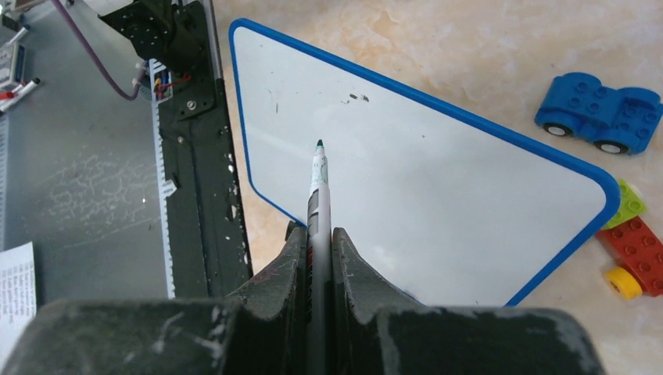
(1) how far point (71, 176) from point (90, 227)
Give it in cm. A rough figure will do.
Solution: Roughly 11 centimeters.
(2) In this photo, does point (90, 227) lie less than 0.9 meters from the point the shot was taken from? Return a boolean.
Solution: true
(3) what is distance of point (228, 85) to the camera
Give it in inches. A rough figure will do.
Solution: Depth: 20 inches.
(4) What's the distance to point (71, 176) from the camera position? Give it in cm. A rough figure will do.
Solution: About 56 centimeters from the camera.
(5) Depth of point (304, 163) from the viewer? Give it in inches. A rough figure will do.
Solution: It's about 13 inches away.
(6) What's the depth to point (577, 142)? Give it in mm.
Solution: That's 340 millimeters.
